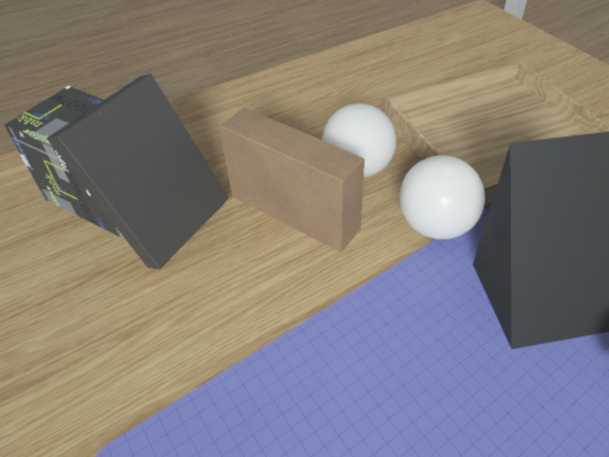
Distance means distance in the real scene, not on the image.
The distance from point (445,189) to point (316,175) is 9.5 cm.
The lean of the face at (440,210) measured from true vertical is 26 deg.
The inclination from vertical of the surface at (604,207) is 31 deg.
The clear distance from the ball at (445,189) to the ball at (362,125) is 3.1 cm.
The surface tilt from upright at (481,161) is 90 deg.
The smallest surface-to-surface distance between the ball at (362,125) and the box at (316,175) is 3.1 cm.
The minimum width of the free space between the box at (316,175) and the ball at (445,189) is 3.0 cm.
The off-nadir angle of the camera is 41 deg.
